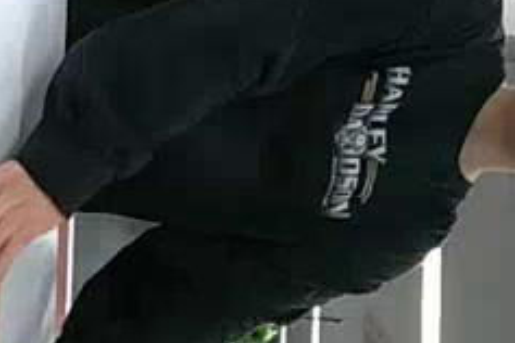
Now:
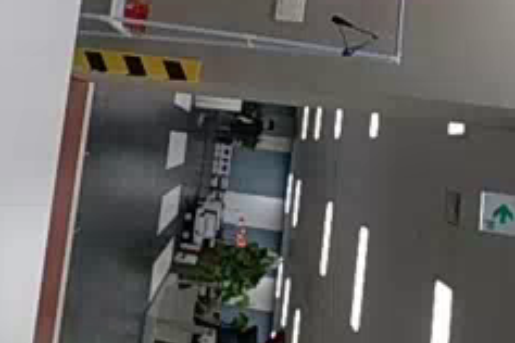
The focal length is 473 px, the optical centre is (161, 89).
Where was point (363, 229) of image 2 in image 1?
hidden
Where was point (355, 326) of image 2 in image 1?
hidden
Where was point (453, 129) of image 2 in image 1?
hidden
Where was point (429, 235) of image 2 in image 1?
hidden
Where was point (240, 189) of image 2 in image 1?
hidden
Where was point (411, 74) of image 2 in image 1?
hidden
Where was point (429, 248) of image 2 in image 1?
hidden
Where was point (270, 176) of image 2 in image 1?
hidden
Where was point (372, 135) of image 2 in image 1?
hidden
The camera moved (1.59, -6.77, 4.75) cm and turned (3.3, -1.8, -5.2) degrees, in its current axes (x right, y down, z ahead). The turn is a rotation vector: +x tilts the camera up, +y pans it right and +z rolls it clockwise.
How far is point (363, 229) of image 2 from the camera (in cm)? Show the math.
In image 1: hidden, so can't triangulate
Estimated depth: about 605.9 cm
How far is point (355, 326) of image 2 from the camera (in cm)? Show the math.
In image 1: hidden, so can't triangulate
Estimated depth: about 581.0 cm
